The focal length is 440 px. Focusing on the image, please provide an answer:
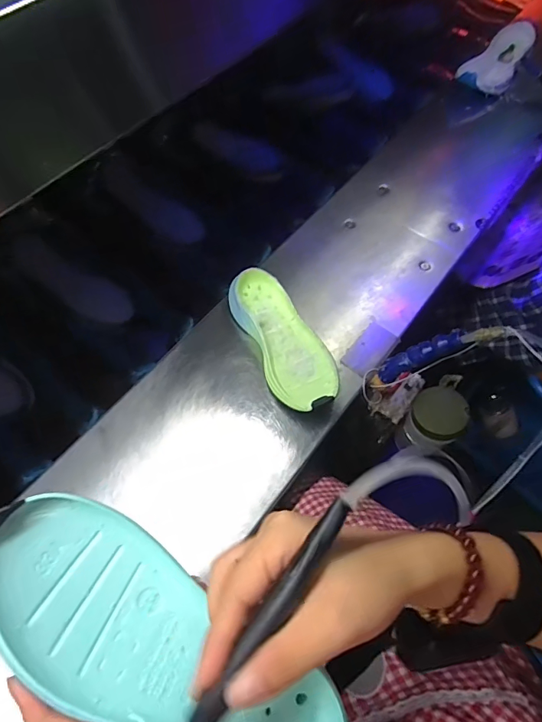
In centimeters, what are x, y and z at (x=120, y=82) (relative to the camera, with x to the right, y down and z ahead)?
(-25.8, -47.8, 75.6)

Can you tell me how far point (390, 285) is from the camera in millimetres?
682

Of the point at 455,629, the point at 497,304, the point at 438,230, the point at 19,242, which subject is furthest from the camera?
the point at 497,304

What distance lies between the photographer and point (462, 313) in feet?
3.193

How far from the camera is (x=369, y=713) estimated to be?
342 mm

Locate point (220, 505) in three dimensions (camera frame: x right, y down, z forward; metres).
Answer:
(-0.061, 0.176, 0.536)

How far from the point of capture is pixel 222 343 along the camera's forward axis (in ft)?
2.027

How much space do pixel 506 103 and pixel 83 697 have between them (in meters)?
1.179

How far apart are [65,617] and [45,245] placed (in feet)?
1.970

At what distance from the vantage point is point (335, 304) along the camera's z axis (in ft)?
2.184

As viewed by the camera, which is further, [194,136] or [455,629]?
[194,136]

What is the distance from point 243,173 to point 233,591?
2.564 ft

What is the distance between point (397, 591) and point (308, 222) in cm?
63.5

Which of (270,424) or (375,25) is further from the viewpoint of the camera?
(375,25)

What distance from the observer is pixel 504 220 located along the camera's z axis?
36.75 inches

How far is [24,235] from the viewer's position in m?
0.689

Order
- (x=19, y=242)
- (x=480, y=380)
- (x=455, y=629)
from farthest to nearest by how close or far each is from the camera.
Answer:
(x=480, y=380) > (x=19, y=242) > (x=455, y=629)

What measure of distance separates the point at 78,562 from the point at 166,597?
55mm

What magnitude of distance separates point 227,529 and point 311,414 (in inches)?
6.89

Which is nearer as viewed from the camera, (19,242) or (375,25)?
(19,242)

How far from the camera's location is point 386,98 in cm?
97.8

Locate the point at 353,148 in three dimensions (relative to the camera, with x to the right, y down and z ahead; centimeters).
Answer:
(17.4, -44.9, 93.1)

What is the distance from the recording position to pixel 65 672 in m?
0.232
